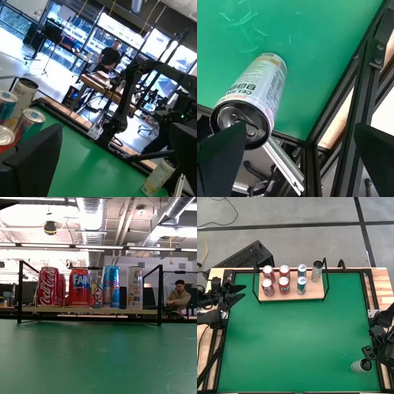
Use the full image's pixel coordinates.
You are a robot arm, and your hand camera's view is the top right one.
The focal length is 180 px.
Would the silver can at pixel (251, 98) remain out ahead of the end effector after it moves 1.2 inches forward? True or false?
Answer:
true
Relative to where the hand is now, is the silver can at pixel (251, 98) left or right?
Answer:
Pretty sure it's left.
